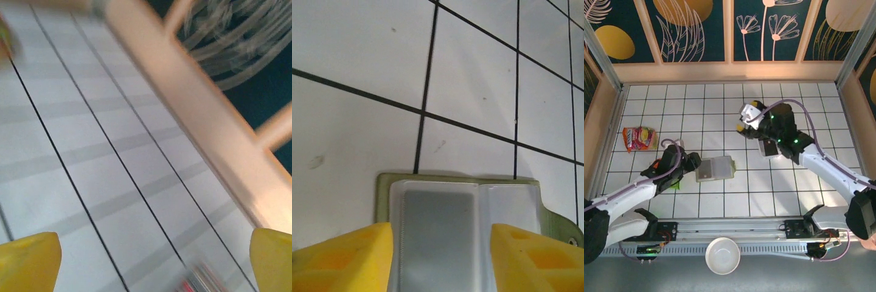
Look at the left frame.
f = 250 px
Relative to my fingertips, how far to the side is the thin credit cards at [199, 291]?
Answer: Right by 2.7in.
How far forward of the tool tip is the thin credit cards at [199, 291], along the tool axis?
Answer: 5.8in.
